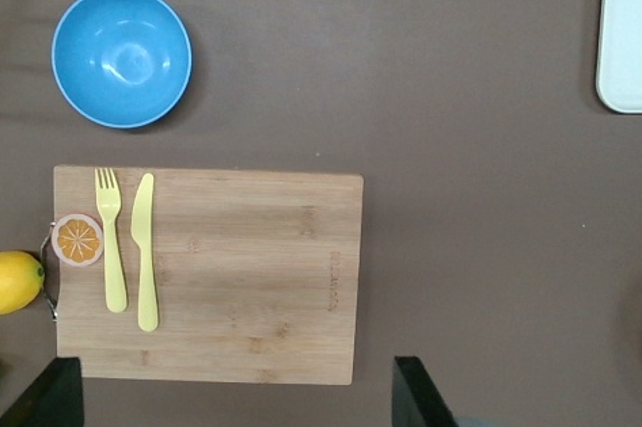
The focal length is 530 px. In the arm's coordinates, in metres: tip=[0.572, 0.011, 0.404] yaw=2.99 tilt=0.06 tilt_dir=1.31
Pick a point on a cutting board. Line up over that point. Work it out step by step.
Cutting board: pixel (257, 248)
Where the gripper would land: (264, 172)
Gap right in the image ≈ -0.010 m
Gap up in the image ≈ -0.082 m
Image right, in the arm's axes = (cos(yaw), sin(yaw)) = (cos(2.99), sin(2.99)) = (-0.989, 0.151)
Image up, in the arm's axes = (-sin(yaw), cos(yaw)) = (-0.151, -0.989)
Move = gap right · image right + gap up · image up = -0.010 · (-0.989, 0.151) + (-0.082) · (-0.151, -0.989) = (0.022, 0.080) m
New position = tip + move = (0.572, 0.011) + (0.022, 0.080) = (0.594, 0.091) m
Length of the move = √(0.022² + 0.080²) = 0.083 m
Lined up to begin with (within 0.02 m)? 0.083 ≥ 0.02, so no
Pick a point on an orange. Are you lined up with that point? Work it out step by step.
Orange: pixel (75, 239)
Where the gripper would land: (264, 172)
Gap right in the image ≈ -0.204 m
Gap up in the image ≈ -0.068 m
Image right, in the arm's axes = (cos(yaw), sin(yaw)) = (cos(2.99), sin(2.99)) = (-0.989, 0.151)
Image up, in the arm's axes = (-sin(yaw), cos(yaw)) = (-0.151, -0.989)
Move = gap right · image right + gap up · image up = -0.204 · (-0.989, 0.151) + (-0.068) · (-0.151, -0.989) = (0.212, 0.036) m
New position = tip + move = (0.572, 0.011) + (0.212, 0.036) = (0.784, 0.047) m
Length of the move = √(0.212² + 0.036²) = 0.215 m
Lined up (within 0.02 m)? 0.215 ≥ 0.02, so no
